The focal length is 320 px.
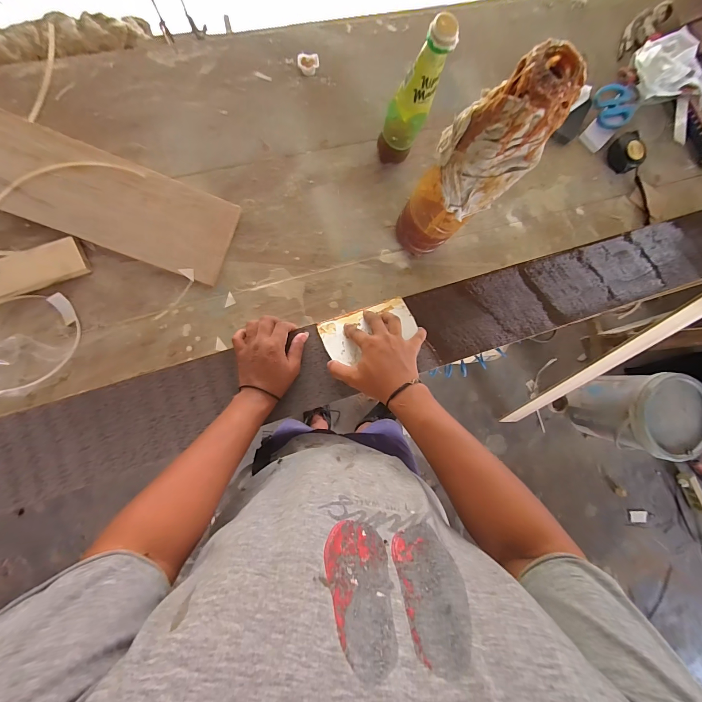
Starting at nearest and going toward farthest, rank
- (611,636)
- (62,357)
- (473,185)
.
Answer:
(611,636), (473,185), (62,357)

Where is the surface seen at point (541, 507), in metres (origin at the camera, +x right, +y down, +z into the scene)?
(0.201, 0.164, 0.341)

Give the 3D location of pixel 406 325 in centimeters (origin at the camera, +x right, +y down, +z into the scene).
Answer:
(8.8, -4.0, 51.0)

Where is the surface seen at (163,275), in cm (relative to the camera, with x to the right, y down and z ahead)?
(-29.3, -11.7, 50.5)

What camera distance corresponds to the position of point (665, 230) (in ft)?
2.001

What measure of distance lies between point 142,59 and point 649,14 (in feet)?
3.051

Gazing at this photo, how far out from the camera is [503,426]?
4.782 ft

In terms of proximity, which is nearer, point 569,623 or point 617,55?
point 569,623

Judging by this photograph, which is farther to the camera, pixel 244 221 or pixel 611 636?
pixel 244 221

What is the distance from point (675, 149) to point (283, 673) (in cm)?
100.1

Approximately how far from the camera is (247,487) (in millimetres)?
439

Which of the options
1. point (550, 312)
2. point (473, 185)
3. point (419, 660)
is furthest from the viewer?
point (550, 312)

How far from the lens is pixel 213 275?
50.9 centimetres

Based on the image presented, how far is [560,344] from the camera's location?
1.545 m

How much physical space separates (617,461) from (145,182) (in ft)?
6.812

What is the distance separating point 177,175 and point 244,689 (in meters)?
0.598

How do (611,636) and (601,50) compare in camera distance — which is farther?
(601,50)

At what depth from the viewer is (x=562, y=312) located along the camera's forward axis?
582 mm

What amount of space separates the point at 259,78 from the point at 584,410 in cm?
166.0

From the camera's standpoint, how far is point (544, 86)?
25.1 centimetres

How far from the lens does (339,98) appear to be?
553 millimetres

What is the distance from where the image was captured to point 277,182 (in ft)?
1.745

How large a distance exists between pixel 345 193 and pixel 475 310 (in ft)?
0.983
